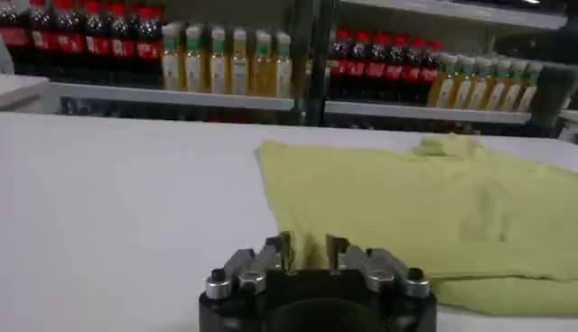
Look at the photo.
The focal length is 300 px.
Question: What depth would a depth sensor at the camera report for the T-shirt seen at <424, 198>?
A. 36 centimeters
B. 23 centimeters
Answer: A

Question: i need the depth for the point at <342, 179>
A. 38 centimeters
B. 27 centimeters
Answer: A

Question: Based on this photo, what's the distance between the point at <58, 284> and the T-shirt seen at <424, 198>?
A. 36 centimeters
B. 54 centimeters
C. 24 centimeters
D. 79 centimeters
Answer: A

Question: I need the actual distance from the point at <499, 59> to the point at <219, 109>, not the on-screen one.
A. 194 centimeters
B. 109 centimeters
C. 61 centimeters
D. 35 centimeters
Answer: B

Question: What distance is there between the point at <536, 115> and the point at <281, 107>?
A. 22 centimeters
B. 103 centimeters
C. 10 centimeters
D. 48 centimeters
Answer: B

